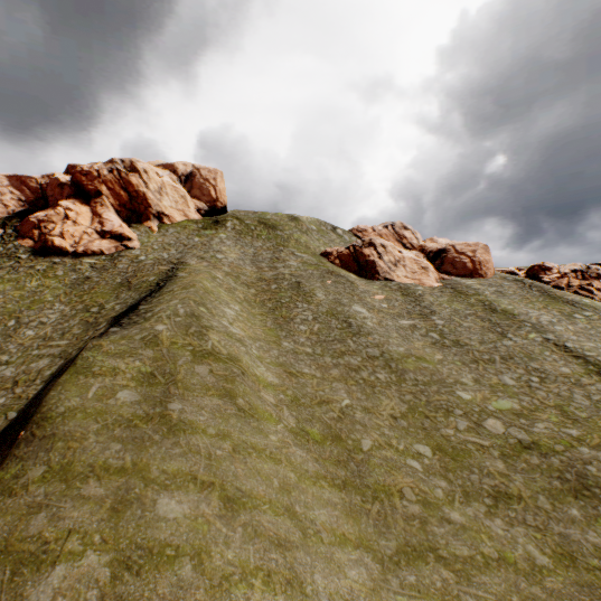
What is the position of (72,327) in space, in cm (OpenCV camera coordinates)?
(-2115, 254, 3321)

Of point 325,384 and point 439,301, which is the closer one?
point 325,384

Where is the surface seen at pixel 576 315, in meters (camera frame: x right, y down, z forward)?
(29.72, 1.62, 38.32)

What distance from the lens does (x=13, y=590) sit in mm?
10281

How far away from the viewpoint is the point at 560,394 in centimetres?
2582

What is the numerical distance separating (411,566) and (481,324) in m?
27.7

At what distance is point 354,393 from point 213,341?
10.7 metres

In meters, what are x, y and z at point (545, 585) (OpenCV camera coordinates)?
(10.01, 11.66, 14.04)

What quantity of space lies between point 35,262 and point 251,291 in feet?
90.8

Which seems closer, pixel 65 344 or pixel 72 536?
pixel 72 536

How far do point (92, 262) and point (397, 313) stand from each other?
128 feet

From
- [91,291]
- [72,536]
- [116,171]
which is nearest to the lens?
[72,536]

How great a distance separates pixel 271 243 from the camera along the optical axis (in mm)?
59179

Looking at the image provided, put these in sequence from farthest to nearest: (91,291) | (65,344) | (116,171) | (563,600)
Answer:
(116,171) > (91,291) > (65,344) > (563,600)

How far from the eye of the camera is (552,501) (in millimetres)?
17831

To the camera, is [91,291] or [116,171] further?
[116,171]

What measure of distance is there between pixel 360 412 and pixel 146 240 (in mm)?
43383

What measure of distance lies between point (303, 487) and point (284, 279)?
3091 cm

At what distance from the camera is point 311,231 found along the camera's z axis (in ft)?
229

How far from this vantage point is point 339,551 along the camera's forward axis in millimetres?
14046

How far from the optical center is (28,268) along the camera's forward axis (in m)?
43.6

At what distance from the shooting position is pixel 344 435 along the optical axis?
2130 cm

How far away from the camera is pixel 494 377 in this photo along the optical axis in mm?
28213
